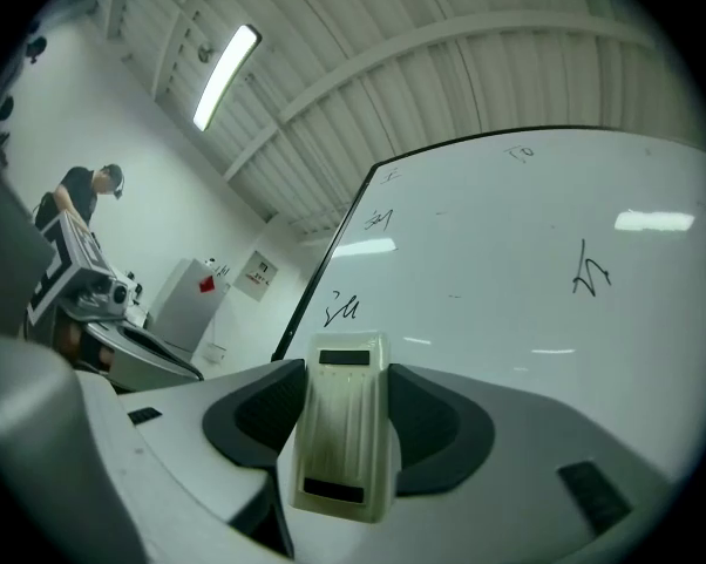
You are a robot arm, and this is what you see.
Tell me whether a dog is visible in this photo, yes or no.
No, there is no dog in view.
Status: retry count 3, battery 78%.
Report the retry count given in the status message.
3 retries
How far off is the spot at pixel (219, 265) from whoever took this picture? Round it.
Depth: 215cm.
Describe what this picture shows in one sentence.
A gripper holds a pale, ridged object in front of a large board with black marker scribbles, while a person in a cap and dark top stands at the left beneath a ribbed white ceiling.
